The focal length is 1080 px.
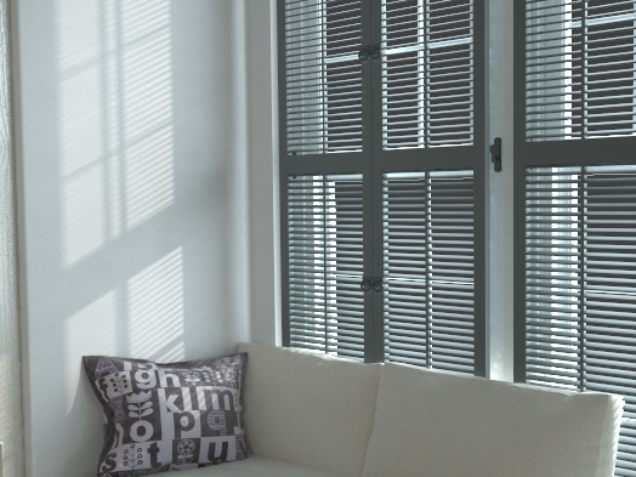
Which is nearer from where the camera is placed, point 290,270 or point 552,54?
point 552,54

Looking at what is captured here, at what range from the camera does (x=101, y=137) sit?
3257mm

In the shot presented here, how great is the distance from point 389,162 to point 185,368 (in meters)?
0.92

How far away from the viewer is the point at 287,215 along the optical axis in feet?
11.3

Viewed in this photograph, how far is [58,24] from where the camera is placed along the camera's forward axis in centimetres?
317

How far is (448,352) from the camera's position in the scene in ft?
9.63

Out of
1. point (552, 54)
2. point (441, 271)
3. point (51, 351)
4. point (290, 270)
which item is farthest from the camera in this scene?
point (290, 270)

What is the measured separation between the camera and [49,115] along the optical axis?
10.3 ft

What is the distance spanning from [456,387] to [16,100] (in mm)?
1463

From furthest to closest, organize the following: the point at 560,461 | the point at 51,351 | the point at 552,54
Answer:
the point at 51,351 > the point at 552,54 > the point at 560,461

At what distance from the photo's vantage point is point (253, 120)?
3.60m

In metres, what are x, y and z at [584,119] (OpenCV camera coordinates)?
(0.64, -0.29, 2.57)

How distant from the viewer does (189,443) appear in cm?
320

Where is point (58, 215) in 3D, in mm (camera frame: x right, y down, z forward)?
(-740, -65, 3172)

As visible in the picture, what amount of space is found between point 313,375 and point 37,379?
2.60ft

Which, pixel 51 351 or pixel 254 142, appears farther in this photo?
pixel 254 142

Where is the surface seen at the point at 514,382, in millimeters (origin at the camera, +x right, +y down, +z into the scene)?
(510, 376, 2760)

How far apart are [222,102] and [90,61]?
48 cm

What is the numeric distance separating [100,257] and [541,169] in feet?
4.40

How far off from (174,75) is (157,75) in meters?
0.06

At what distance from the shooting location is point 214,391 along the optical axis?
10.8 ft

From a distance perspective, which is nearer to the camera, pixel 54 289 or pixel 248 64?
pixel 54 289

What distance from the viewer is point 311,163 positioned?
3349mm
